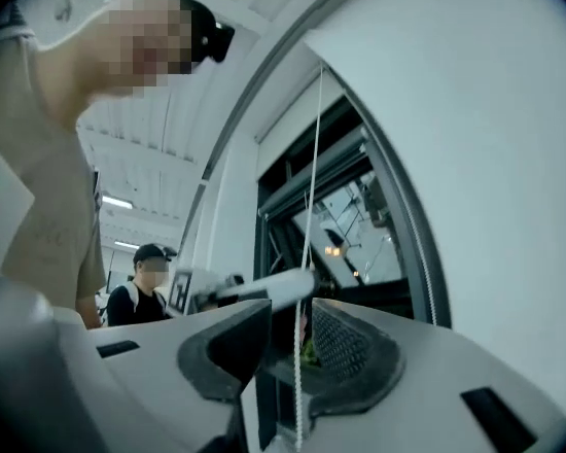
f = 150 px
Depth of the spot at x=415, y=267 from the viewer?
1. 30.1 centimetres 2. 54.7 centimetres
1
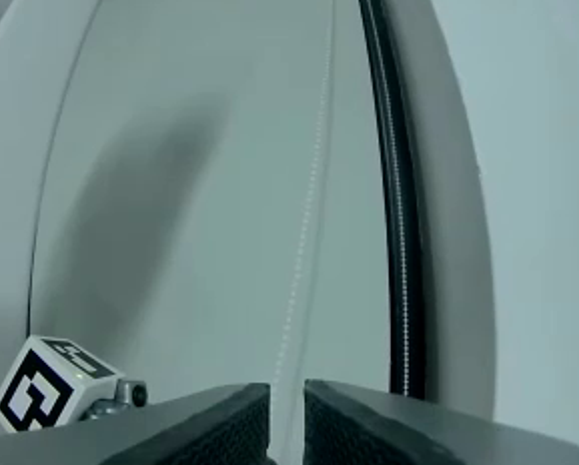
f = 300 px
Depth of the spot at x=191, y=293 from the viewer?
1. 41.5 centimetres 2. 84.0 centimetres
1
